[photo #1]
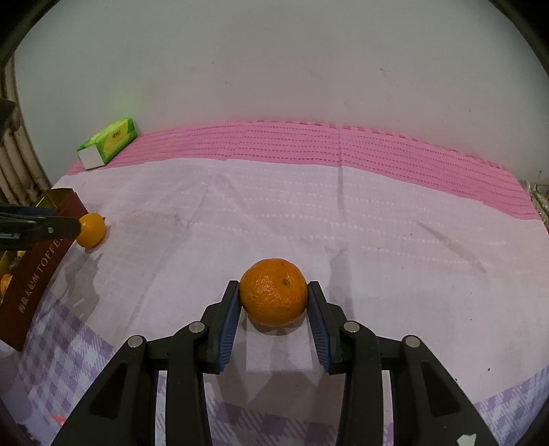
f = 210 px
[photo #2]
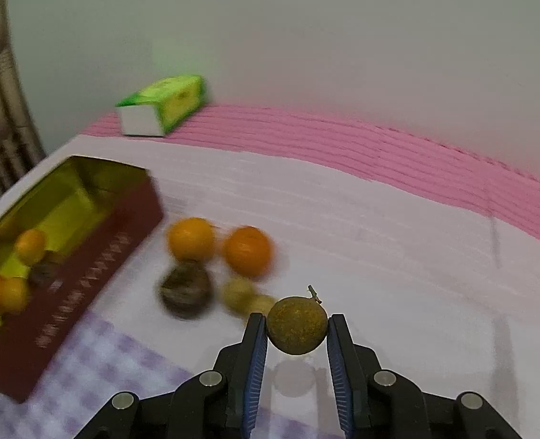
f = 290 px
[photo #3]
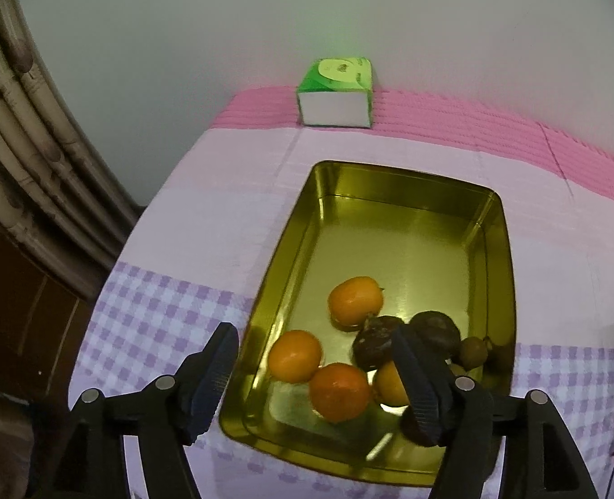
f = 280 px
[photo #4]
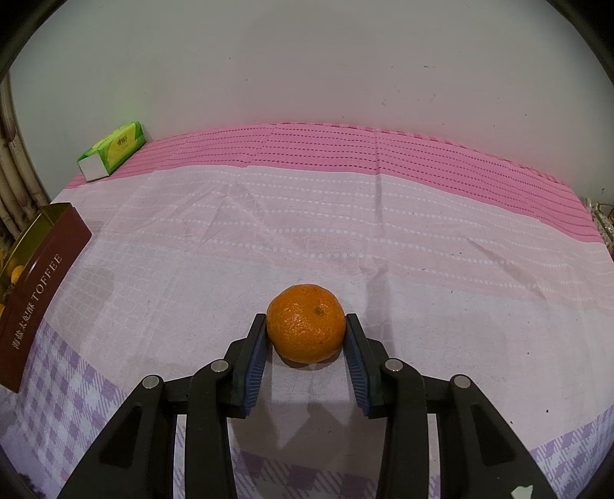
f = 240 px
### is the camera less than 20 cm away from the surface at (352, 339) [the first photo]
yes

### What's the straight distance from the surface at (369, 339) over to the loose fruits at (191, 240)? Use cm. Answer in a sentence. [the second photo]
A string stretched from the surface at (369, 339) to the loose fruits at (191, 240) would measure 14.6 cm.

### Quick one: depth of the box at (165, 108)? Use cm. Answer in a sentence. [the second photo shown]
The scene depth at the box at (165, 108) is 40.9 cm.

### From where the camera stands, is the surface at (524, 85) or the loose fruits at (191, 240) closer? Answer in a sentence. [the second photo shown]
The surface at (524, 85) and the loose fruits at (191, 240) differ in depth, and the closer of them is the loose fruits at (191, 240).

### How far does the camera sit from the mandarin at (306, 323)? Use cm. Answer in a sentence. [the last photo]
The mandarin at (306, 323) has a depth from the camera of 10.1 cm.

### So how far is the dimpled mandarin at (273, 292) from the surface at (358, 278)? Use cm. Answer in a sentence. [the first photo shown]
As the crow flies, the dimpled mandarin at (273, 292) to the surface at (358, 278) is 7.3 cm.

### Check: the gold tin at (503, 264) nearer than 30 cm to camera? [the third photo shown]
yes

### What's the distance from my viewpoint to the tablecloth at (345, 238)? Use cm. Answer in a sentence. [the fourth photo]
Along the camera's viewing axis, the tablecloth at (345, 238) is 17.4 cm out.

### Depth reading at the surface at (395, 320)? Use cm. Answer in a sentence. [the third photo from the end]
From the lens, the surface at (395, 320) is about 18.6 cm away.

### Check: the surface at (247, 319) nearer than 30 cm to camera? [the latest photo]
yes

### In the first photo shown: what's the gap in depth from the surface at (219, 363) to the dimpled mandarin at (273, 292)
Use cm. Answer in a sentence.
How much farther the dimpled mandarin at (273, 292) is than the surface at (219, 363) from the camera: 3.8 cm.

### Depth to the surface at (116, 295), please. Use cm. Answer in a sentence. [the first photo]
Judging by eye, the surface at (116, 295) is 13.8 cm from the camera.

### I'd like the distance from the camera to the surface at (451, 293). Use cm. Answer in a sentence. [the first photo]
In camera coordinates, the surface at (451, 293) has a depth of 12.2 cm.

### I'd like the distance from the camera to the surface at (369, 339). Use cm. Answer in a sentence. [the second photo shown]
Measured from the camera, the surface at (369, 339) is 17.7 cm away.

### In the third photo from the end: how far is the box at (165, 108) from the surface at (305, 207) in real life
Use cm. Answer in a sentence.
distance from the surface at (305, 207) to the box at (165, 108) is roughly 28.4 cm

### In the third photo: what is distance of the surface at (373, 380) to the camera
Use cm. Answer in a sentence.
The image puts the surface at (373, 380) at a depth of 17.4 cm.

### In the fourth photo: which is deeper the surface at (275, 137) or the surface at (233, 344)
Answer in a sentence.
Between the surface at (275, 137) and the surface at (233, 344), the object deeper in the scene is the surface at (275, 137).

